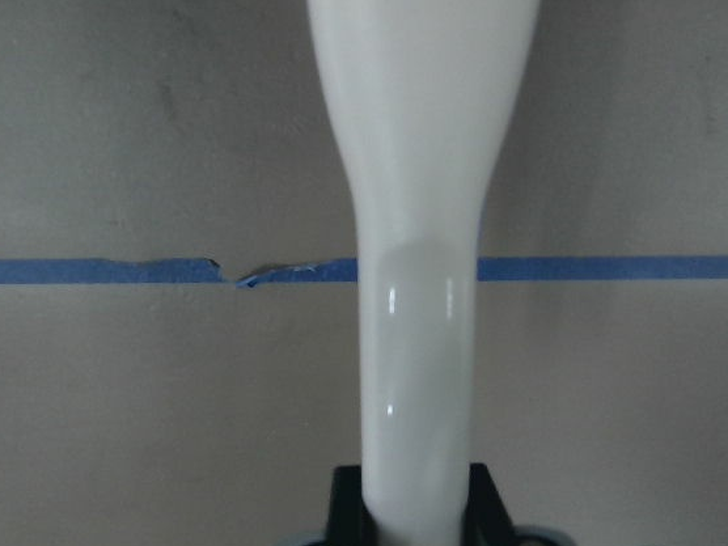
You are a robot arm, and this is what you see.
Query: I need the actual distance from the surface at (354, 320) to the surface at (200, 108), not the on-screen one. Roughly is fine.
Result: The surface at (354, 320) and the surface at (200, 108) are 9 cm apart.
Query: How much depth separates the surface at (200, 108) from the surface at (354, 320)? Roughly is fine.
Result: The depth gap between the surface at (200, 108) and the farther surface at (354, 320) is 5 cm.
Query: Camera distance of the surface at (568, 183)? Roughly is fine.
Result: The camera sees the surface at (568, 183) at a depth of 20 cm.
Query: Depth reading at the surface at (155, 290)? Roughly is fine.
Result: The surface at (155, 290) lies at roughly 21 cm from the camera.
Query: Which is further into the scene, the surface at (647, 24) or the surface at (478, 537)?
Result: Between the surface at (478, 537) and the surface at (647, 24), the one that lies farther from the camera is the surface at (647, 24).
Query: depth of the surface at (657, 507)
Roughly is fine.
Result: Looking through the camera, the surface at (657, 507) is about 30 cm away.
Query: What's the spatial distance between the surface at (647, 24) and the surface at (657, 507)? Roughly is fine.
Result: distance from the surface at (647, 24) to the surface at (657, 507) is roughly 23 cm
